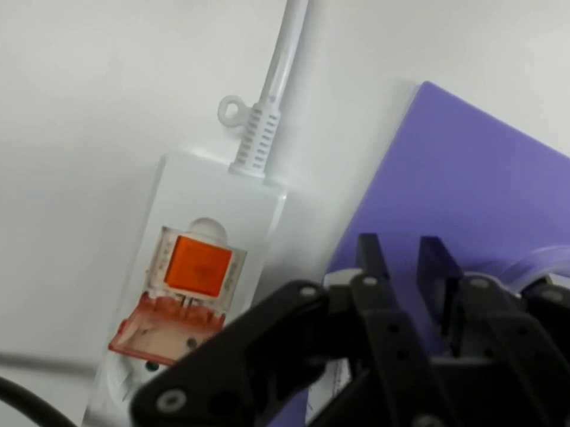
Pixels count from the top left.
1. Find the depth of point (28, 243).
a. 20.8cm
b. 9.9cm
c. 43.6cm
a. 20.8cm
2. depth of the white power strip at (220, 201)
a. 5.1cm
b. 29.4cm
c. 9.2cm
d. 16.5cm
d. 16.5cm
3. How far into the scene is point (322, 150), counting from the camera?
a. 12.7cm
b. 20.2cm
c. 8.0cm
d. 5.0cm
b. 20.2cm
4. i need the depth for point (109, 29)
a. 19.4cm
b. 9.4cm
a. 19.4cm
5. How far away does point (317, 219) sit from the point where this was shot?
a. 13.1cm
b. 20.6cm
b. 20.6cm
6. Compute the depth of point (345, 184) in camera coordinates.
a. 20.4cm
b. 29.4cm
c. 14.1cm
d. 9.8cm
a. 20.4cm
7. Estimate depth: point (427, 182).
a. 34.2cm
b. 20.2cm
b. 20.2cm
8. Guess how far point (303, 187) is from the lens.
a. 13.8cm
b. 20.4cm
b. 20.4cm
